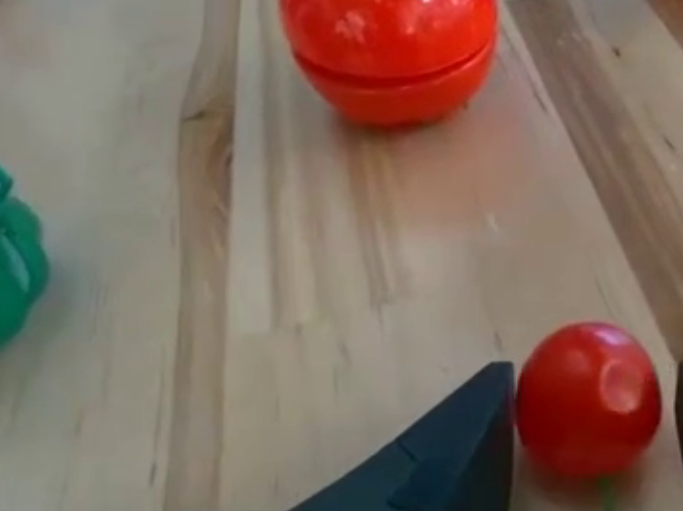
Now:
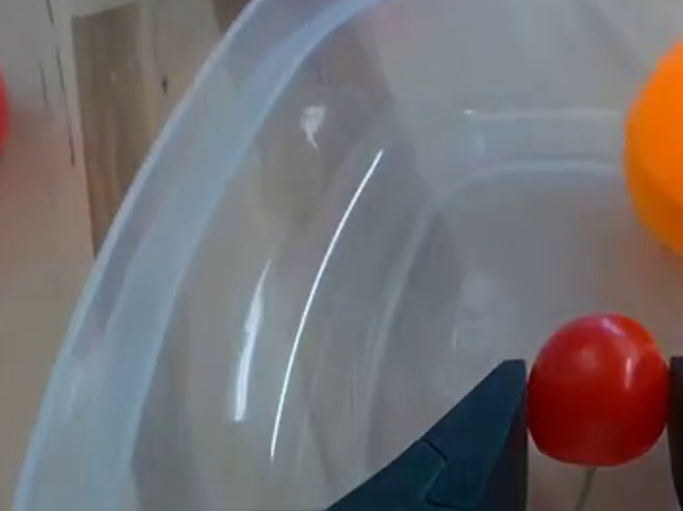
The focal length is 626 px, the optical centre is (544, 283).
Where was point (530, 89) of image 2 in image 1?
out of view
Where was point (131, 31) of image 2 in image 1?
[567, 10]
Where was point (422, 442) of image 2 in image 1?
on the gripper
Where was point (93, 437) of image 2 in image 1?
hidden
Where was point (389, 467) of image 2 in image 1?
on the gripper
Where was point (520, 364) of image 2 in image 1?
on the gripper
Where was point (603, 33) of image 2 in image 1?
out of view
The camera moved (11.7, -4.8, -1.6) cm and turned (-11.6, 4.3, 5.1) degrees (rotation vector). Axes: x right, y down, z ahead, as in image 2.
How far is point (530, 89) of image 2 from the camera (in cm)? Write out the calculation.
Match in image 1: out of view, so can't triangulate
Estimated depth ≈ 18.5 cm
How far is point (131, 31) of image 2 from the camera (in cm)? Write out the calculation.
Match in image 1: (567, 10)
Lens distortion: small
Corrected for the turn = (567, 10) rotated by (11.6, -4.3, -5.1) degrees = (486, -157)
Parallax in x = 486 - 131 = 355 px
Pixels from centre = 486 - 544 = -58 px
Depth = (focal length · move right - pixels from centre · move ahead) / parallax = (626 · 11.7 - (-58) · (-1.6)) / 355 = (7324.2 - 92.8) / 355 = 7231.4 / 355 = 20.4 cm
